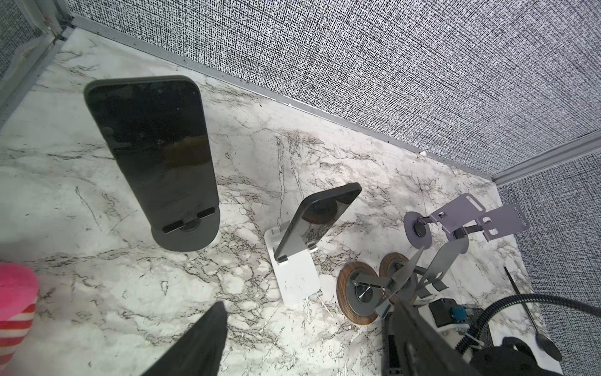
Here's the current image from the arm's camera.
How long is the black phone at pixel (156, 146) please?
Approx. 14.9 centimetres.
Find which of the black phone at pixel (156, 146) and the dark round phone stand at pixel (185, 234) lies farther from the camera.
The dark round phone stand.
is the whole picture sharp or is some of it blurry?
most of it is fairly clear, but the dark shapes along the bottom edge are blurry.
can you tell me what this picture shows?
a marble-patterned surface with two phones on stands, a few other small stands, and a black cable, with grey speckled fabric panels around it.
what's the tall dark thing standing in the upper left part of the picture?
it looks like a black phone propped up on a round dark stand.
